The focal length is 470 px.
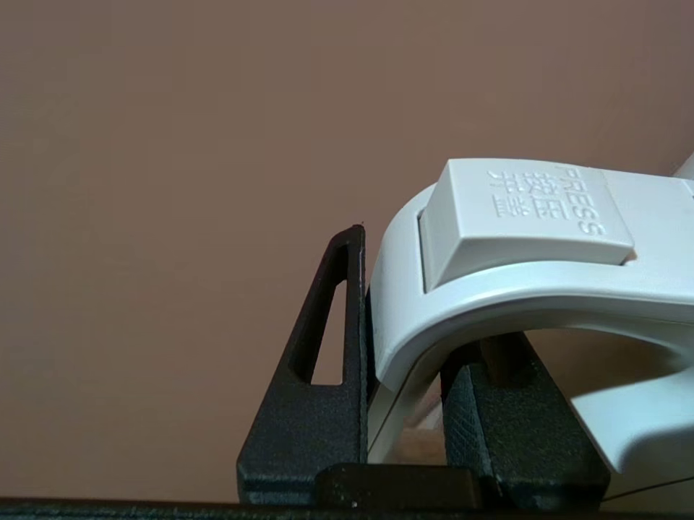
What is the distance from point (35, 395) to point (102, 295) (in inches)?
6.68

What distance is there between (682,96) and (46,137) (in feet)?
2.475

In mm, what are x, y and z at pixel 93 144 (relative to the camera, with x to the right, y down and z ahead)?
(-253, -116, 475)

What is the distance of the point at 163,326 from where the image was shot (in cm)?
58.4

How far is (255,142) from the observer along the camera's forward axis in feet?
1.673

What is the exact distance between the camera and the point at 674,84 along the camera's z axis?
0.595 metres

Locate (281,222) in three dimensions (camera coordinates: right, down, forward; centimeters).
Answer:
(-7.7, -4.5, 55.8)

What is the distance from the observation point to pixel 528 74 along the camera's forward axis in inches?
21.46

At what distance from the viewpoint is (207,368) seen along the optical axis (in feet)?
2.053

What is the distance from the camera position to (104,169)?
48.8cm

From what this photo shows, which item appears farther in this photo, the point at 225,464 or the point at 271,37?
the point at 225,464

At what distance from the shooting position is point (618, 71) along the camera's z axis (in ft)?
1.870

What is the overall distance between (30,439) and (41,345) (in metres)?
0.153

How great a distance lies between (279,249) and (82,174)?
8.67 inches

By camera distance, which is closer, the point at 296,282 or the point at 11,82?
the point at 11,82

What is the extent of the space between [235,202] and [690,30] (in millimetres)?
591

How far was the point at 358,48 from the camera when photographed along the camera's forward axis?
1.608ft

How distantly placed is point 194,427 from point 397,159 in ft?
1.520

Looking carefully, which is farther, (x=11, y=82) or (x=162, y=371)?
(x=162, y=371)

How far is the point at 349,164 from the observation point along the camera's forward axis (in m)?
0.544

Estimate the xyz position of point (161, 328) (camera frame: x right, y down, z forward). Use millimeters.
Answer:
(-229, 85, 585)
